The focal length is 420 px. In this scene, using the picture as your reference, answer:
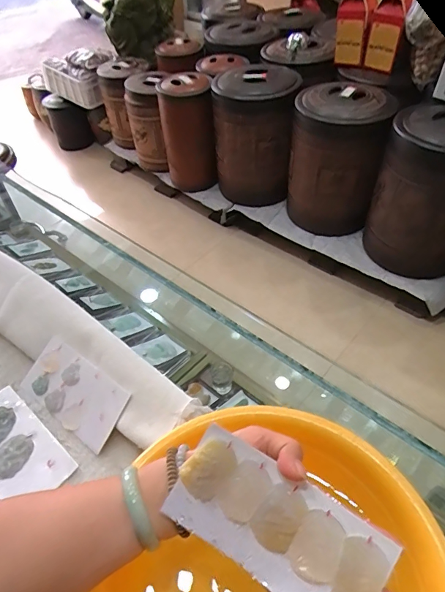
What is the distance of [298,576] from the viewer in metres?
0.292

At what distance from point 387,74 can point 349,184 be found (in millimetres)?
548

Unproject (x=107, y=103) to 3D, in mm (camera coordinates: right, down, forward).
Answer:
(-679, -1143, 2461)

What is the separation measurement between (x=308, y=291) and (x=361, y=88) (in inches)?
33.01

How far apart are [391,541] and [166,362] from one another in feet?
1.478

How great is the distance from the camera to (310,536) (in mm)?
297

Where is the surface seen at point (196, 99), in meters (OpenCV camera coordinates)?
(-0.121, -0.919, 1.935)

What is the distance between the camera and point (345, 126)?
5.062 ft

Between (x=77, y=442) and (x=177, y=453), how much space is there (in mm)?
197

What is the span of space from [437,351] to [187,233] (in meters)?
1.244

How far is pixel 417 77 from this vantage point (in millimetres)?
1654

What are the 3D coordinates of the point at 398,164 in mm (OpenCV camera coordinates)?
(596, -448, 1407)

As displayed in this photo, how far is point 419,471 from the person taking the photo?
1.849 feet

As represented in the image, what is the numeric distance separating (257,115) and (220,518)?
5.526 feet

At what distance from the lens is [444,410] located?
4.741 feet

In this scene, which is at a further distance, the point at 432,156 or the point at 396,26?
the point at 396,26

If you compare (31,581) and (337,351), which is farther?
(337,351)

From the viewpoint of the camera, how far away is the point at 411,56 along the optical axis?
162.4 cm

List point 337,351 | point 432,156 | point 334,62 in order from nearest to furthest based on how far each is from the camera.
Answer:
point 432,156
point 337,351
point 334,62

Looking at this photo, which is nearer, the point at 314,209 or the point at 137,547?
the point at 137,547

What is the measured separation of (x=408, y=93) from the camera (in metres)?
1.712

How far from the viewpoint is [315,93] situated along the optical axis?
1630 mm

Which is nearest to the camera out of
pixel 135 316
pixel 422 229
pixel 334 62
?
pixel 135 316
